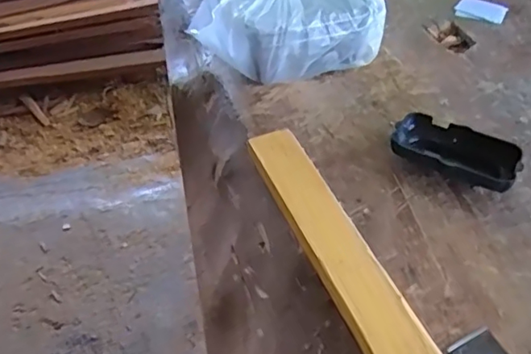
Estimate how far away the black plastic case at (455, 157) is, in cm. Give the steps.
Edge pixels: (393, 129), (517, 173)
Physical size ~ 12.1 cm
Apparent size = sqrt((517 - 393)**2 + (173 - 129)**2) = 132 px
Focal length ~ 560 px
Distance from the camera = focal length * physical size / apparent size = 560 * 12.1 / 132 = 51.3 cm
